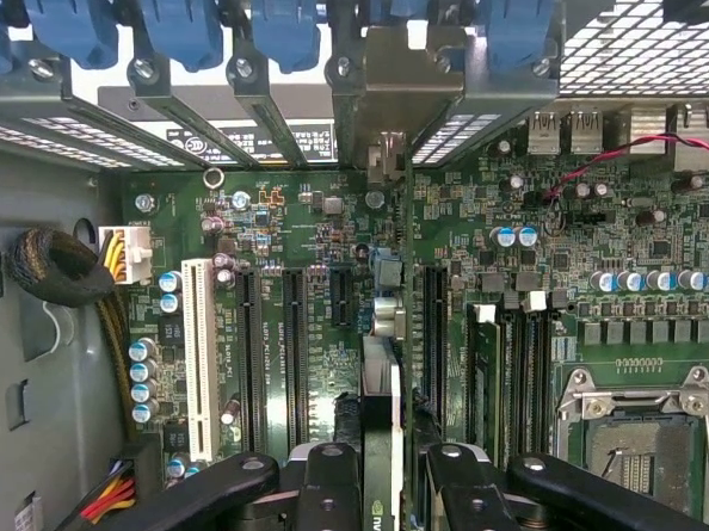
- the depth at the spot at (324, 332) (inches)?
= 8.2
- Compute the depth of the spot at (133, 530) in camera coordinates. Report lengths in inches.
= 3.0
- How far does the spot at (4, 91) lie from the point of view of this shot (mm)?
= 95
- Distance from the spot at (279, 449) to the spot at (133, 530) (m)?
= 0.140
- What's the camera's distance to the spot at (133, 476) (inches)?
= 7.5
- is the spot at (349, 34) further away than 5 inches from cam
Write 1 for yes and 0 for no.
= 0
